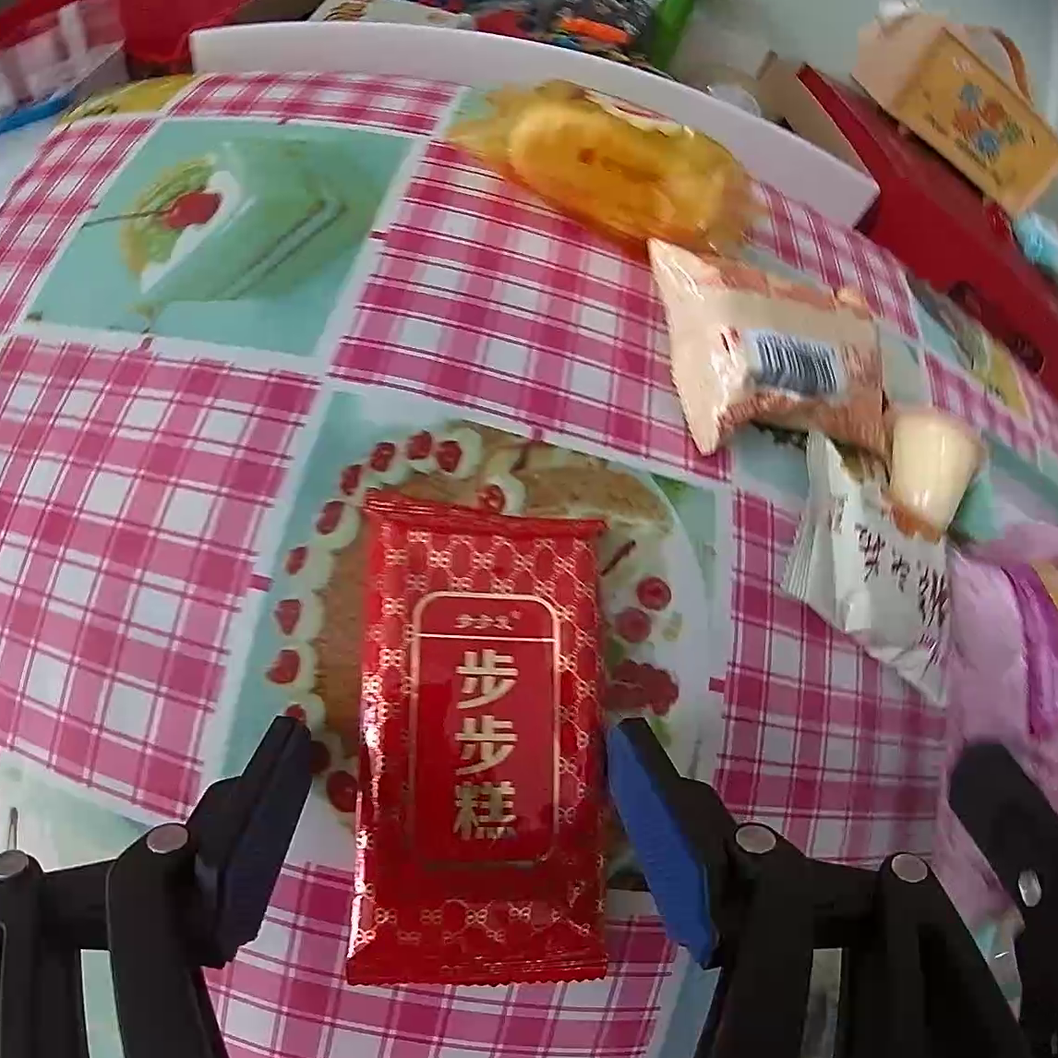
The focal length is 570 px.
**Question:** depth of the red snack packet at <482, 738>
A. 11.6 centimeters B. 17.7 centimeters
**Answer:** A

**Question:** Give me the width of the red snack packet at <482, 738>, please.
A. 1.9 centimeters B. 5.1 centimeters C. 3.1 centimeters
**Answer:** B

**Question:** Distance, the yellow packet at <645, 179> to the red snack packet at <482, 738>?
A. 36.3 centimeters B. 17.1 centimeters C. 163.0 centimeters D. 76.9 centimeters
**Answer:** B

